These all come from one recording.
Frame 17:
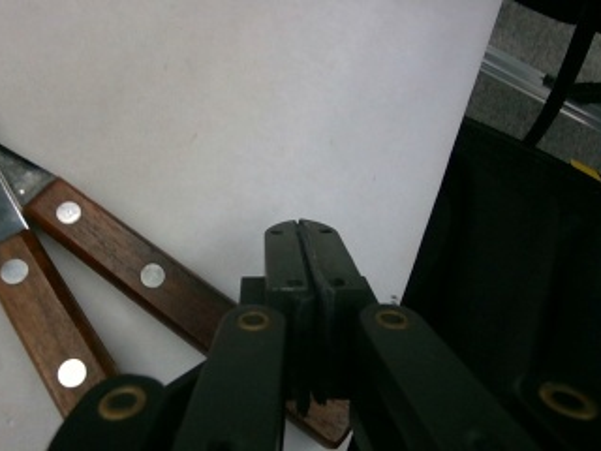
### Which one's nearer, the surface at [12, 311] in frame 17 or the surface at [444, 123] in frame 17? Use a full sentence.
Between the surface at [444, 123] in frame 17 and the surface at [12, 311] in frame 17, the nearer to the camera turns out to be the surface at [12, 311] in frame 17.

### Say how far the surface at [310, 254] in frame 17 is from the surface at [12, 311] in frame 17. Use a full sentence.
The segment joining the surface at [310, 254] in frame 17 and the surface at [12, 311] in frame 17 has a length of 6.9 centimeters.

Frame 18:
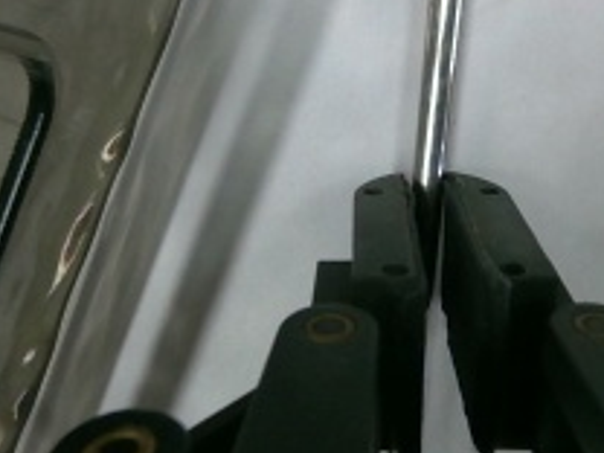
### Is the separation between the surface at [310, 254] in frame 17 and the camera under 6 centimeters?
no

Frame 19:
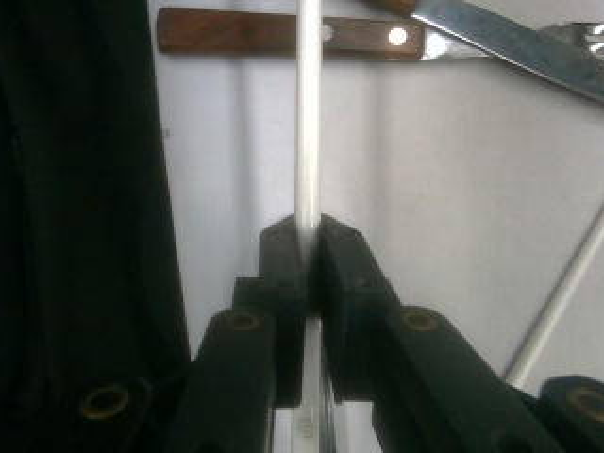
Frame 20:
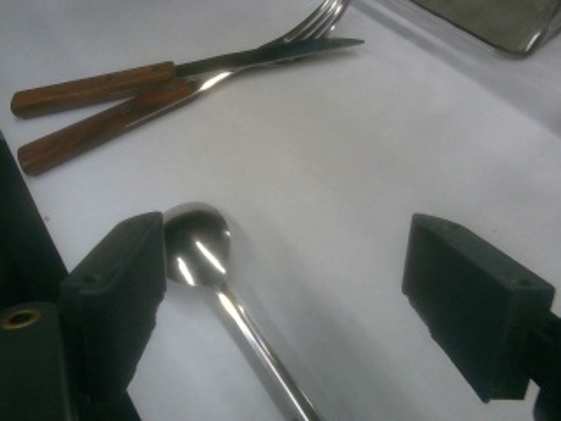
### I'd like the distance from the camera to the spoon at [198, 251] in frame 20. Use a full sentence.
The distance from the camera to the spoon at [198, 251] in frame 20 comes out to 15.5 centimeters.

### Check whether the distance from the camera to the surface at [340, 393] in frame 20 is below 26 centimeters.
yes

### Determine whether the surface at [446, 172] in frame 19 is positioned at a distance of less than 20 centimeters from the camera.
yes

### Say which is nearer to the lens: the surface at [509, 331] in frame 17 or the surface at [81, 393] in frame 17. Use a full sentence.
Of the surface at [81, 393] in frame 17 and the surface at [509, 331] in frame 17, the one nearer the lens is the surface at [81, 393] in frame 17.

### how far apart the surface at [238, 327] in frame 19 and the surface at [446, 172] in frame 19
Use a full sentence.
From the surface at [238, 327] in frame 19 to the surface at [446, 172] in frame 19 it is 12.5 centimeters.

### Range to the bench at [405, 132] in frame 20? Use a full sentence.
Measured from the camera, the bench at [405, 132] in frame 20 is 19.4 centimeters away.

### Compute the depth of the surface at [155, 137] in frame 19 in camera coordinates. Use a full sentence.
Measured from the camera, the surface at [155, 137] in frame 19 is 16.1 centimeters away.

